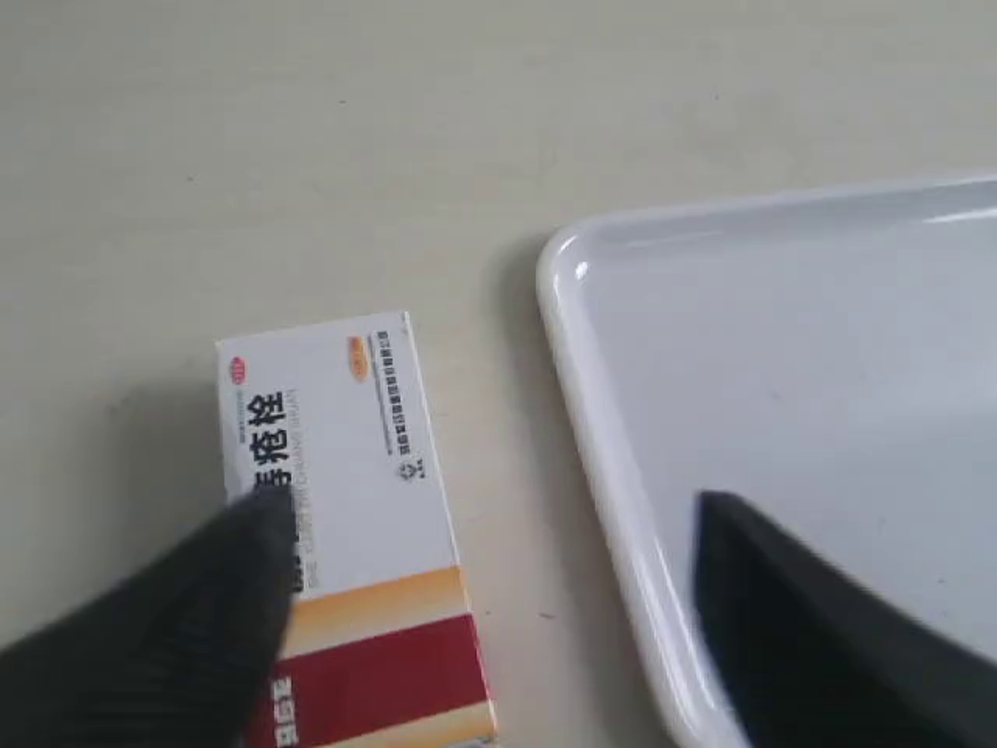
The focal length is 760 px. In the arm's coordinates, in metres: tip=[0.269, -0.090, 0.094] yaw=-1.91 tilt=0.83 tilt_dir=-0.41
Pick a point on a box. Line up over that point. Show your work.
Box: pixel (323, 401)
Where the gripper would land: (474, 616)
Gap right in the image ≈ -0.045 m
Gap up in the image ≈ 0.059 m
Image right, in the arm's axes = (cos(yaw), sin(yaw)) = (cos(-1.91), sin(-1.91)) = (-0.333, -0.943)
Image up, in the arm's axes = (-sin(yaw), cos(yaw)) = (0.943, -0.333)
Move = gap right · image right + gap up · image up = -0.045 · (-0.333, -0.943) + 0.059 · (0.943, -0.333) = (0.071, 0.023) m
New position = tip + move = (0.269, -0.090) + (0.071, 0.023) = (0.340, -0.067) m
Length of the move = √(0.071² + 0.023²) = 0.075 m
Lined up before the move (within 0.02 m)? 0.075 ≥ 0.02, so no
